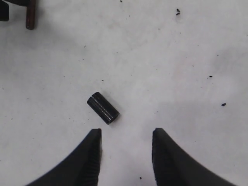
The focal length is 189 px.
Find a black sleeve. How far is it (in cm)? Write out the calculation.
Pixel: (103, 108)
Edges: (91, 95), (114, 120)
Size in the image = √((114 - 91)² + (120 - 95)²) = 34 px
Real size ≈ 3.6 cm
Depth = focal length · real size / size in the image = 189 · 3.6 / 34 = 20.0 cm
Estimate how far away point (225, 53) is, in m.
0.202
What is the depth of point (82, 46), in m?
0.224
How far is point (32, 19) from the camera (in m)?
0.233
